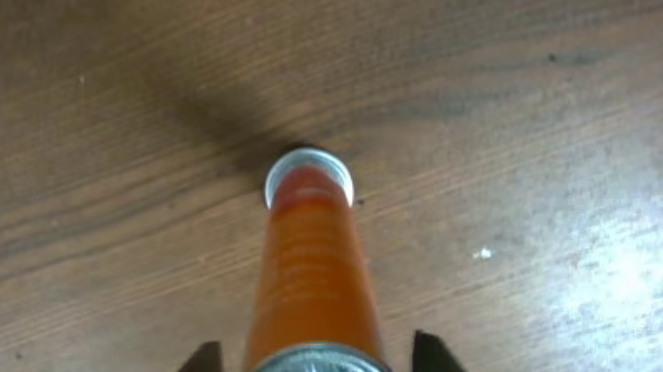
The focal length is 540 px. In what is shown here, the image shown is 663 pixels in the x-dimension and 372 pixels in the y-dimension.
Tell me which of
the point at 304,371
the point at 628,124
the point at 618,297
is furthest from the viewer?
the point at 618,297

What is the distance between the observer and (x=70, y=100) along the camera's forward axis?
203 millimetres

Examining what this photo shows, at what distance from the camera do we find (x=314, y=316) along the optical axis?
9.6 centimetres

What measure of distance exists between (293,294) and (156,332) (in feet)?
0.49

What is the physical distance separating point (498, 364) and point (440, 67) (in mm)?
133

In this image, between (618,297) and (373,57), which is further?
(618,297)

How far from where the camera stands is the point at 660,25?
0.21 meters

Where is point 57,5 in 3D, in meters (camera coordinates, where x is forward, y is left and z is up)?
(0.193, 0.102, 0.067)

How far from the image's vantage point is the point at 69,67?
20.0 cm

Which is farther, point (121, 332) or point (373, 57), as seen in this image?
point (121, 332)

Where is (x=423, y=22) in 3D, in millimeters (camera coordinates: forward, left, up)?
(202, -34, 61)

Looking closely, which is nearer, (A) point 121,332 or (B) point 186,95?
(B) point 186,95

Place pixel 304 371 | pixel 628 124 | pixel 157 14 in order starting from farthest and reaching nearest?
pixel 628 124, pixel 157 14, pixel 304 371

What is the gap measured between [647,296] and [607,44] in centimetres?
10.9

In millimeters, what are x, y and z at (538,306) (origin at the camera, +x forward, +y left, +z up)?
(238, -88, -51)

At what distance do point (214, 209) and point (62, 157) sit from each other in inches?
2.52

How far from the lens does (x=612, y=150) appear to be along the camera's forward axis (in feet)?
0.72

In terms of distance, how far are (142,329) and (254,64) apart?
4.91 inches

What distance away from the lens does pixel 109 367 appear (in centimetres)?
23.7

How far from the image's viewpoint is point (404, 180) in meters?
0.22

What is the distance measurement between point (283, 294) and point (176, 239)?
12.6 centimetres

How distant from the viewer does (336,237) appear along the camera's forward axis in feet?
0.45

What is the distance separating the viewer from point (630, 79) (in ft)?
0.69
